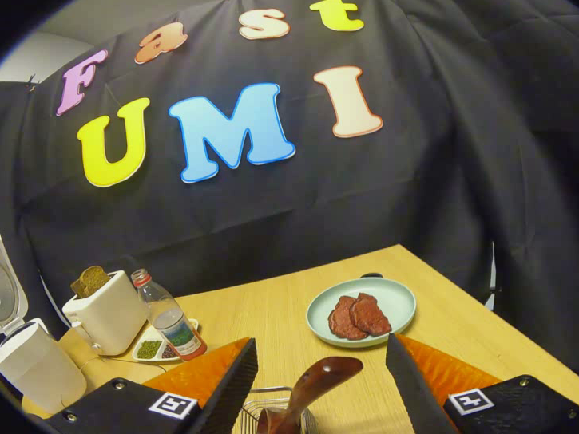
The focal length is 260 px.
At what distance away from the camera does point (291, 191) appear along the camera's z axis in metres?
0.767

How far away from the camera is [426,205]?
727 mm

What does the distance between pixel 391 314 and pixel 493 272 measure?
533 millimetres

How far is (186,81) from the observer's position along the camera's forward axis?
2.397ft

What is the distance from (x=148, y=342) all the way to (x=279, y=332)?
0.327 m

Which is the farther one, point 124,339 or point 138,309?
point 138,309

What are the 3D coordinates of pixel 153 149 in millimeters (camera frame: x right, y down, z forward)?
(-461, -261, 757)

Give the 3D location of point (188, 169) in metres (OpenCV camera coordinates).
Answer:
(-0.323, -0.173, 0.769)

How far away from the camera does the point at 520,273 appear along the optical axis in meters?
0.475

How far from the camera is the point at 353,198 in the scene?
0.757m

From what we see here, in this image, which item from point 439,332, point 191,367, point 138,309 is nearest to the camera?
point 191,367

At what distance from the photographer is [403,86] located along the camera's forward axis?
27.44 inches

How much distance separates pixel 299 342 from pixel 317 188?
50.0cm

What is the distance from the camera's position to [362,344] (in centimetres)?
33.8

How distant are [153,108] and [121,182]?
0.307 m

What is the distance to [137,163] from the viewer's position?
0.757 m

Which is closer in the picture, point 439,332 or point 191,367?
point 191,367
